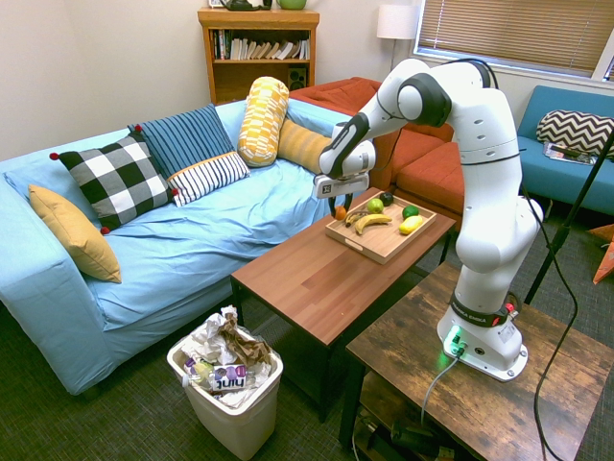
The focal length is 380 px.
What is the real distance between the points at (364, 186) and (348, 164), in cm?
24.7
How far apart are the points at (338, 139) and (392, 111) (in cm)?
18.3
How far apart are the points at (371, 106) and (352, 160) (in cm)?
19.2
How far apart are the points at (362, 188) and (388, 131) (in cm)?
37.9
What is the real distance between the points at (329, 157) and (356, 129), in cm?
13.8
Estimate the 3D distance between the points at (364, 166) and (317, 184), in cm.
19.6
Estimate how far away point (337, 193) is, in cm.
132.0
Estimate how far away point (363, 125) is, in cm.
97.3
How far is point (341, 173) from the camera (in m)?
1.12
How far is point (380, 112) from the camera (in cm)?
94.7
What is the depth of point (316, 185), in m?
1.29
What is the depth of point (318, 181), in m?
1.28
